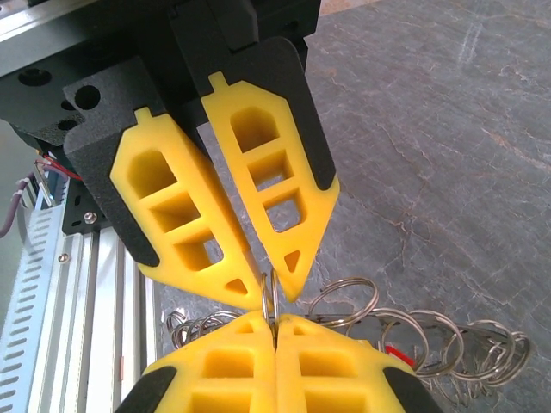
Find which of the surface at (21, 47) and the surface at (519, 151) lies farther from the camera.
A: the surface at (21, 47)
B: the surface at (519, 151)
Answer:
B
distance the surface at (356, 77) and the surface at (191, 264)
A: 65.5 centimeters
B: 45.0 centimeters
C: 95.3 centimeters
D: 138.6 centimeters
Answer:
B
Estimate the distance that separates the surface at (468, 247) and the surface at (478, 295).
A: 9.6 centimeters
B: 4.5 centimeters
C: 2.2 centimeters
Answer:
B
